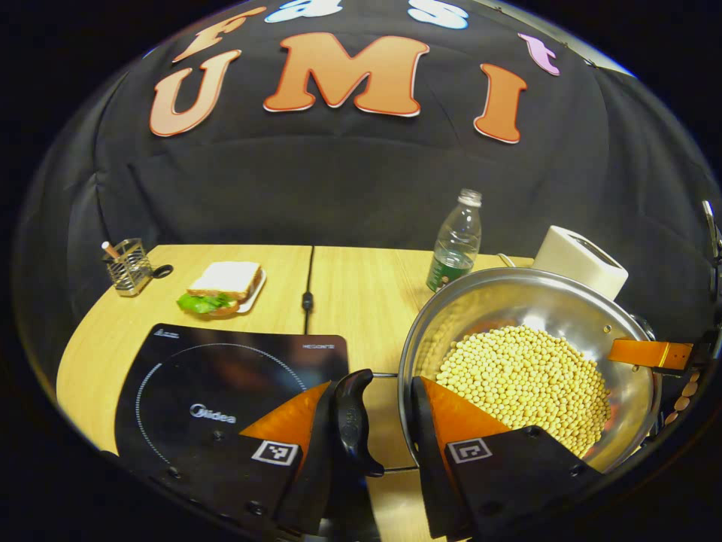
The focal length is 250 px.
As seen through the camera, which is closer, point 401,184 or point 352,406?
point 352,406

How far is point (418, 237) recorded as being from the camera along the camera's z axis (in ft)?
2.063

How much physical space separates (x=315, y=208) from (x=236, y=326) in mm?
361

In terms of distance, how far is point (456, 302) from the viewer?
200mm

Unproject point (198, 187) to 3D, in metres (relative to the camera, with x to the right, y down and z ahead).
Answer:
(-0.432, -0.250, 0.493)

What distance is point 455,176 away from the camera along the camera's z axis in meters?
0.514

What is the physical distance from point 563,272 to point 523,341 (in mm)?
309

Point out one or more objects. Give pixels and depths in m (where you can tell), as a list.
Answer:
- black side handle (355,421): 0.090 m
- white toaster (580,260)
- plate (251,300): 0.373 m
- wire holder (129,268)
- induction cooktop (219,391): 0.184 m
- clear bottle (456,240)

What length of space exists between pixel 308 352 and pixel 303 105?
0.539 m

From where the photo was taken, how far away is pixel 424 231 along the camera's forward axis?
2.027ft

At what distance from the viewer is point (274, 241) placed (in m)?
0.610

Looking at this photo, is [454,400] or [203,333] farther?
[203,333]

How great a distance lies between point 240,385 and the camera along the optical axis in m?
0.196

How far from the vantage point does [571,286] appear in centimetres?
19.5

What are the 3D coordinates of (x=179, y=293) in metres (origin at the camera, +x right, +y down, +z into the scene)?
(-0.369, 0.049, 0.384)

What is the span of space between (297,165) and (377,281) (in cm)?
34.3

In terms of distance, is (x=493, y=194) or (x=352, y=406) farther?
(x=493, y=194)

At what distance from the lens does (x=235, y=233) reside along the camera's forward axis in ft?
1.917
